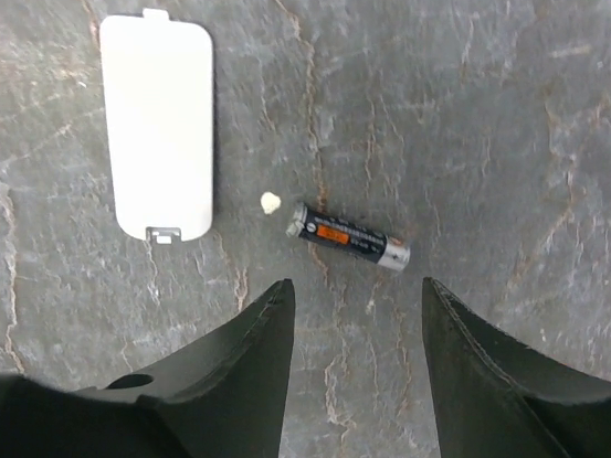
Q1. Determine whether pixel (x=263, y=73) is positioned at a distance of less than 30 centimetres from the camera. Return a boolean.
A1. true

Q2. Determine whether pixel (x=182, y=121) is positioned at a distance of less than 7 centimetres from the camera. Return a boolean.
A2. false

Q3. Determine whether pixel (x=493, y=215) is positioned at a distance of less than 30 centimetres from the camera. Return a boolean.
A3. true

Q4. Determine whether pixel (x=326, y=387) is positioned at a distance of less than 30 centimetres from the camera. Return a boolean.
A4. true

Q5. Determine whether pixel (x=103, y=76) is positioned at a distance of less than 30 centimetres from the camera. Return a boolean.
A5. true

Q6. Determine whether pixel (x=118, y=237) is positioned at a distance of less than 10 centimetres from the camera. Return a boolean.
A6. false

